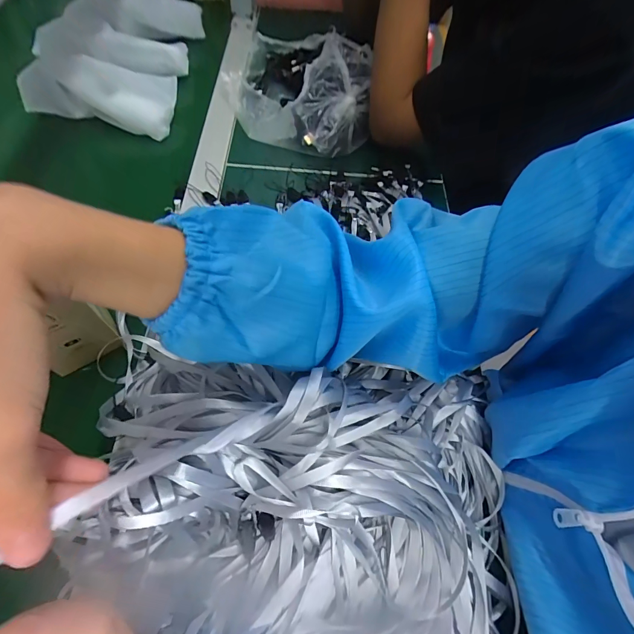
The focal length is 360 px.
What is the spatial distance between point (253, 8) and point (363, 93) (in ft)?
1.23

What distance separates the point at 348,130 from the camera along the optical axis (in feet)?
1.58

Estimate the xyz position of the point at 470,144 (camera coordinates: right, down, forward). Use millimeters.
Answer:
(185, -209, 428)

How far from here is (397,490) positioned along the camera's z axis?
0.796ft

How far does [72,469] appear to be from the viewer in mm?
168

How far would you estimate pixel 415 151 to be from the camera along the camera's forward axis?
0.47 m

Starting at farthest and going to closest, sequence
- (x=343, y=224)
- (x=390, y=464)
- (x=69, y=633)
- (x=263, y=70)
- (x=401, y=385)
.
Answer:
(x=263, y=70) → (x=343, y=224) → (x=401, y=385) → (x=390, y=464) → (x=69, y=633)

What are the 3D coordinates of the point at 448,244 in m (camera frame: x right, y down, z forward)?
(0.089, -0.049, 0.240)

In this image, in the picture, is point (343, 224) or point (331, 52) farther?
point (331, 52)

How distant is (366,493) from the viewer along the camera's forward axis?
23.7cm

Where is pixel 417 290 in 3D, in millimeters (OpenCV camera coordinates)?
(63, -17, 224)

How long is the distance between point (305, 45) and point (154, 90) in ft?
0.77

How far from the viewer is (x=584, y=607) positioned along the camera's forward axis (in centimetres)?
21.1

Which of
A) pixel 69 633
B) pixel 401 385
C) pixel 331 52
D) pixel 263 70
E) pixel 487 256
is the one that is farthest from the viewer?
pixel 263 70

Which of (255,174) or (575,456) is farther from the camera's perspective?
(255,174)

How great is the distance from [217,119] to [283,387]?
428 millimetres

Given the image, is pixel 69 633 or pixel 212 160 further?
pixel 212 160

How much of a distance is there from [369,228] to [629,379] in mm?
288

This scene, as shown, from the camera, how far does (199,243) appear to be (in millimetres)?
172

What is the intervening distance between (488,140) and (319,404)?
15.11 inches

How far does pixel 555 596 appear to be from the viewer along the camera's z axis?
223 mm

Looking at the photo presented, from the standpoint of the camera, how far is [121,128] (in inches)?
19.76

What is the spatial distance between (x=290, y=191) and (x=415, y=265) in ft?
0.90
